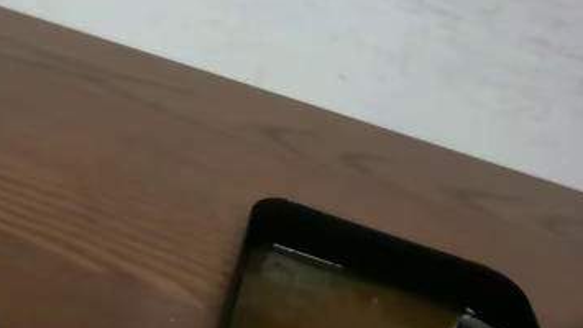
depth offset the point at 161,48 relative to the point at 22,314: 326 mm
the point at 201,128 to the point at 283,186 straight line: 99 mm
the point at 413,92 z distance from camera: 594 mm
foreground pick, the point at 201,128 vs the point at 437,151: the point at 201,128
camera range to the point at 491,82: 581 mm
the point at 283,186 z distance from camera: 452 mm
